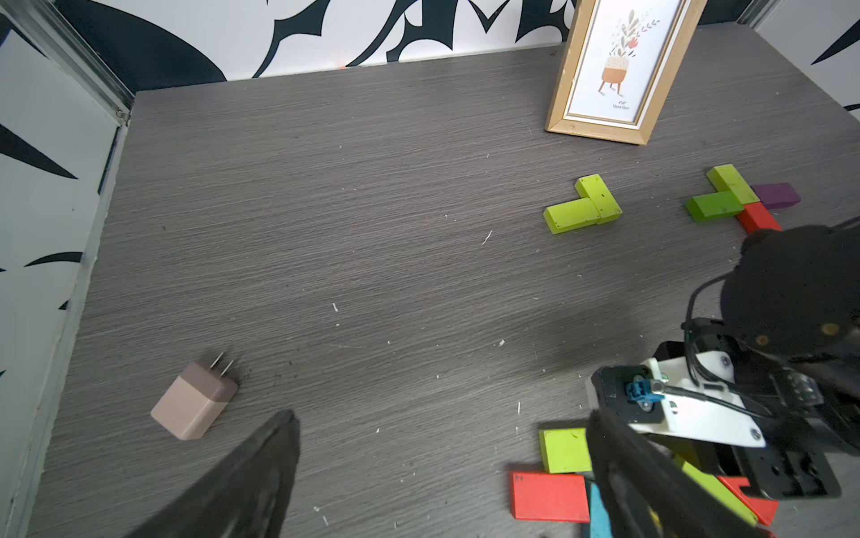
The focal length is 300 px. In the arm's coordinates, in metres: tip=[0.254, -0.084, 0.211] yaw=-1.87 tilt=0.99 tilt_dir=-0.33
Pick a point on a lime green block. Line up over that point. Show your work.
Lime green block: at (565, 456)
Going straight down, the gripper lands at: (428, 436)
Gap right in the image: about 0.114 m
Gap up in the image: about -0.015 m
Image right, in the arm's axes = (cos(yaw), sin(yaw)) = (cos(-1.87), sin(-1.87)) = (-0.295, -0.956)
Image up, in the arm's axes = (-sin(yaw), cos(yaw)) = (0.956, -0.295)
Move = gap right * image right + gap up * image up = 0.114 * (-0.295, -0.956) + (-0.015) * (0.956, -0.295) = (-0.048, -0.105) m
Target = tip + move = (0.254, -0.084) + (-0.048, -0.105) = (0.206, -0.189) m
Length of the move = sqrt((-0.048)^2 + (-0.105)^2) = 0.115 m
Lined up already (within 0.02 m)? 0.115 >= 0.02, so no
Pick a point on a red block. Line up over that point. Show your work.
Red block: at (548, 497)
Going straight down, the gripper lands at: (428, 436)
Gap right in the image: about 0.095 m
Gap up in the image: about -0.041 m
Image right, in the arm's axes = (cos(yaw), sin(yaw)) = (cos(-1.87), sin(-1.87)) = (-0.295, -0.956)
Image up, in the arm's axes = (-sin(yaw), cos(yaw)) = (0.956, -0.295)
Move = gap right * image right + gap up * image up = 0.095 * (-0.295, -0.956) + (-0.041) * (0.956, -0.295) = (-0.067, -0.079) m
Target = tip + move = (0.254, -0.084) + (-0.067, -0.079) = (0.187, -0.163) m
Length of the move = sqrt((-0.067)^2 + (-0.079)^2) = 0.104 m
Lined up already (within 0.02 m)? 0.104 >= 0.02, so no
